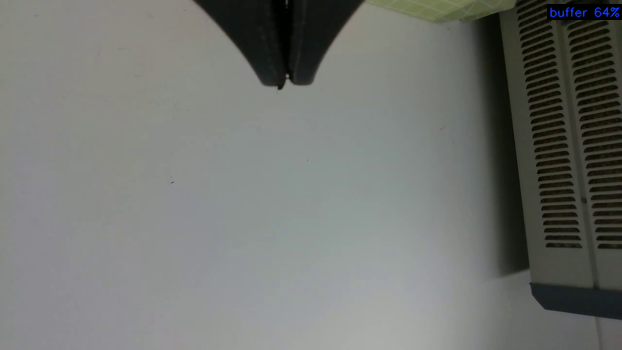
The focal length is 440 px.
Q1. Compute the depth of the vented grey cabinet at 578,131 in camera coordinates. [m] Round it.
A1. 0.92

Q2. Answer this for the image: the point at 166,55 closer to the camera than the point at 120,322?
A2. no

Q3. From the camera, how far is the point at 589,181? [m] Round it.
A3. 0.90

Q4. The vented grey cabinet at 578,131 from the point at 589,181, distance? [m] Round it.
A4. 0.11

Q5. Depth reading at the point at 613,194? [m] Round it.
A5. 0.85

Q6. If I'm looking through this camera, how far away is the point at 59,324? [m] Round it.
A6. 0.52

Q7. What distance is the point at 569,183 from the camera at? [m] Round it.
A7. 0.93

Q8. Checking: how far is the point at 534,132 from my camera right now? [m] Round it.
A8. 1.01

